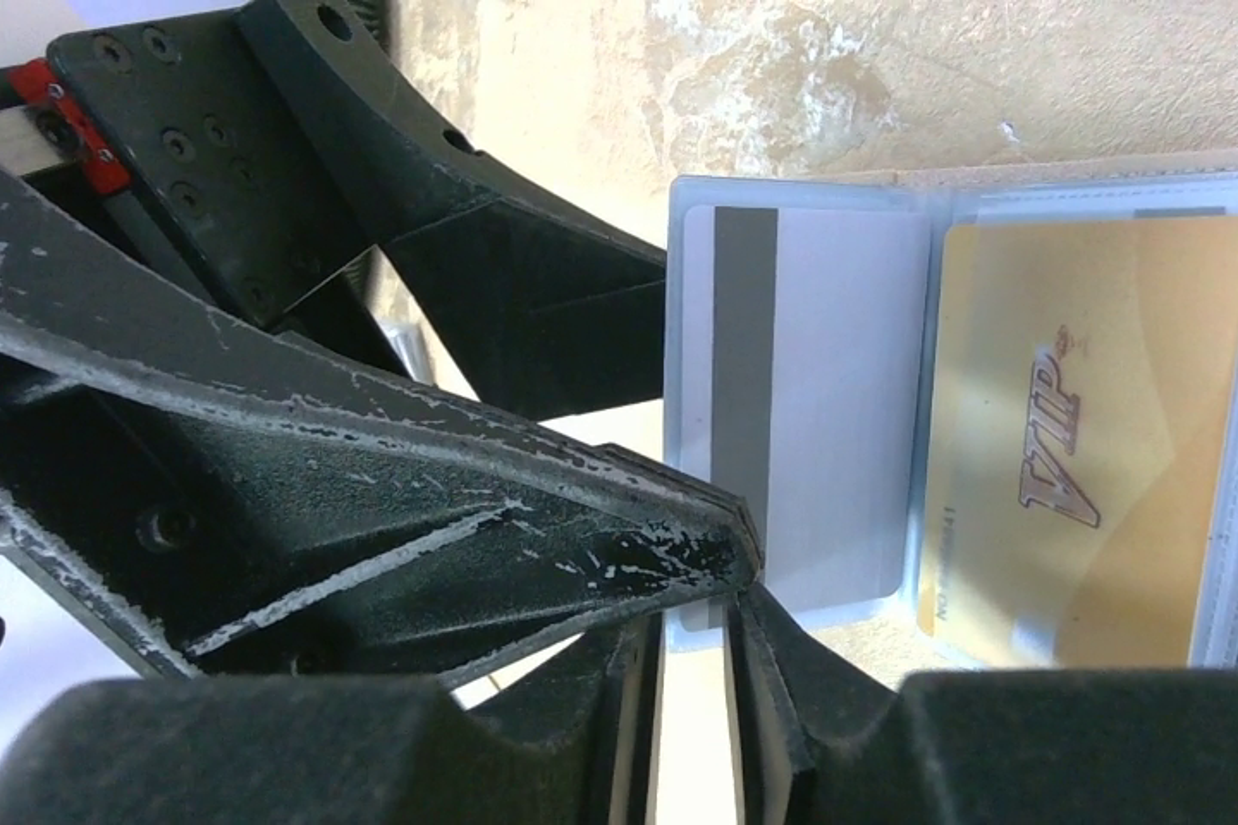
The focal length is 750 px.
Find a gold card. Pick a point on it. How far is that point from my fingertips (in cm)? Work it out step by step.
Where the fingertips would meet: pixel (695, 555), depth ≈ 14.8 cm
Gold card: pixel (1094, 310), depth ≈ 12.1 cm
Forward = object depth − fingertip depth = 12.1 − 14.8 = -2.7 cm
Right of the fingertips ≈ 6.6 cm
Down from the fingertips ≈ -4.5 cm
Straight-line distance = √(forward² + right² + down²) = √((-2.7)² + 6.6² + (-4.5)²) = 8.4 cm
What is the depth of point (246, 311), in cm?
13.1
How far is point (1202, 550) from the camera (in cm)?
11.1
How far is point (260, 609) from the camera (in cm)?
10.5
